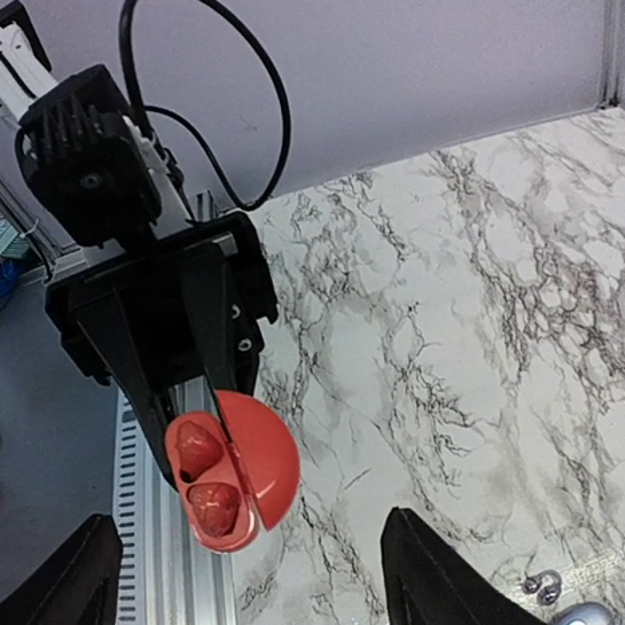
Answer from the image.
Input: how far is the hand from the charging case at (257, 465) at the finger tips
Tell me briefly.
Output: Close to 1.4 in.
